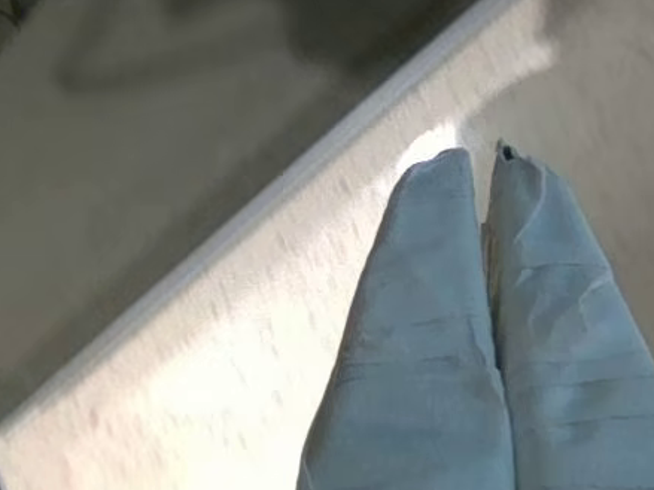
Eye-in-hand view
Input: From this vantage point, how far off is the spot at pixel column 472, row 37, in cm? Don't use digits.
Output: Forty-one centimetres.
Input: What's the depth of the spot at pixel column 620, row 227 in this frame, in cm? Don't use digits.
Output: Thirty-eight centimetres.
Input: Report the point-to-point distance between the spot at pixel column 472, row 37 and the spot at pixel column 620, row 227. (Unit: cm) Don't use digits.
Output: Ten centimetres.
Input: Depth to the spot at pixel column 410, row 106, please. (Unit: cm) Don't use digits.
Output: Forty-two centimetres.
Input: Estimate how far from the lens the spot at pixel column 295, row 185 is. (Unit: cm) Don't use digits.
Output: Forty-three centimetres.
